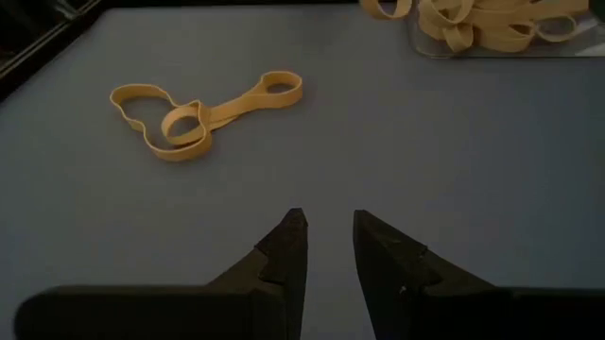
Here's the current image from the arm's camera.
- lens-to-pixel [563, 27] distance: 0.360 metres
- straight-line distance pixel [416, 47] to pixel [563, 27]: 0.174 metres
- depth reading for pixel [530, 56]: 0.346 metres
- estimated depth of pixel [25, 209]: 0.263 metres
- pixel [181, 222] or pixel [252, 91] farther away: pixel [252, 91]
